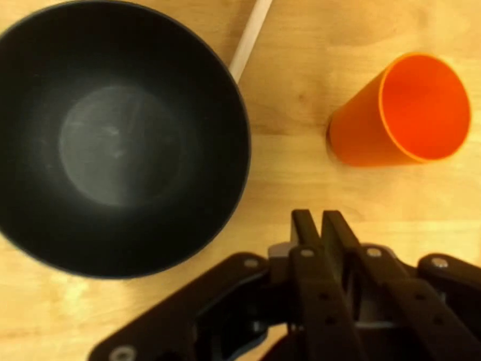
For my lab report, what is the width of the orange cup in cm? Answer in a sentence.
From the image, the width of the orange cup is estimated at 6.8 cm.
In the real world, how long is the orange cup in cm? Answer in a sentence.
The physical length of the orange cup comes to roughly 10.0 cm.
